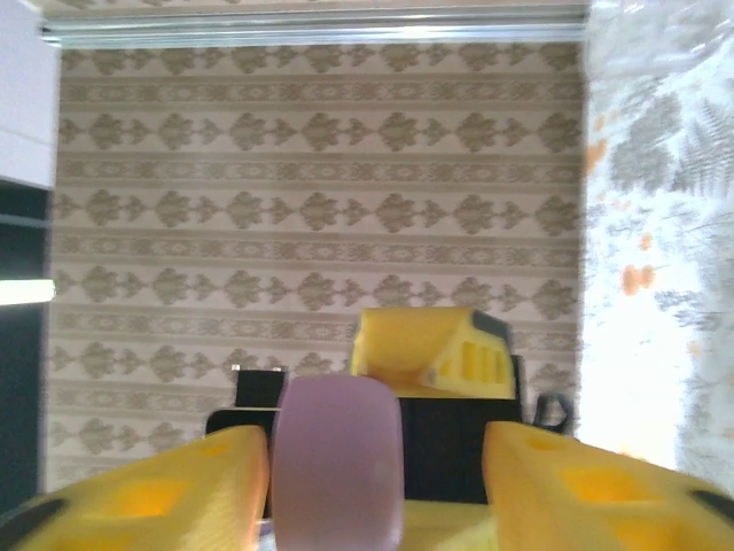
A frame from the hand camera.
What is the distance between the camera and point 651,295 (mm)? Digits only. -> 478
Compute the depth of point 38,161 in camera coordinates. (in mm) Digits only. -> 2348
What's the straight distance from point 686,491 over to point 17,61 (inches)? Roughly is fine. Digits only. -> 109
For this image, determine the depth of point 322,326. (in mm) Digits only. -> 792
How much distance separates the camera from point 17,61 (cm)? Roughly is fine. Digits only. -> 203
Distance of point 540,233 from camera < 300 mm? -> no
